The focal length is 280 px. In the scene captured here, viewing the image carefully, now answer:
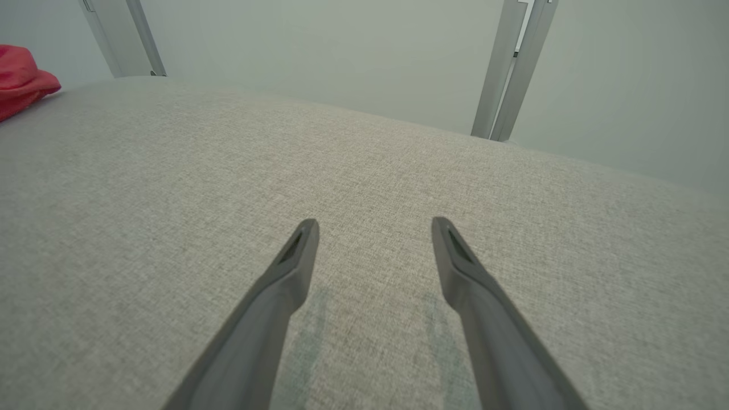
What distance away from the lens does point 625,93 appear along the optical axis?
424 millimetres

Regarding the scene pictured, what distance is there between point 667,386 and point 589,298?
0.040 m

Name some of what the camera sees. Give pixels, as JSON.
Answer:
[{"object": "garment", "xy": [22, 80]}]

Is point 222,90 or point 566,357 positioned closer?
point 566,357

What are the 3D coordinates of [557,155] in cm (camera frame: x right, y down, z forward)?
(18.9, -4.6, 26.9)

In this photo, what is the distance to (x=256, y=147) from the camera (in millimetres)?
228

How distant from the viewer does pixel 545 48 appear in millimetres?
442

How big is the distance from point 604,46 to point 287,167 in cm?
51.2

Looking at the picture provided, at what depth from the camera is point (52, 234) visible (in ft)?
0.500

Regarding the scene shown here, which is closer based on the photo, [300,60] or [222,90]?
[222,90]

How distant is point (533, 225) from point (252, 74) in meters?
0.782

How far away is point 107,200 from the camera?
175mm

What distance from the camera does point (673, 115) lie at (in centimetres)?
40.8

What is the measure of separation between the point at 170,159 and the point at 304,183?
114mm

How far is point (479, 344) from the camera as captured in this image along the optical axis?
68 mm

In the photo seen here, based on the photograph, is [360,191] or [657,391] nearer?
[657,391]

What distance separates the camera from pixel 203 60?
2.586 ft

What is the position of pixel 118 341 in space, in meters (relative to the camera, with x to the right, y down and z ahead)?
(-0.099, 0.056, 0.108)
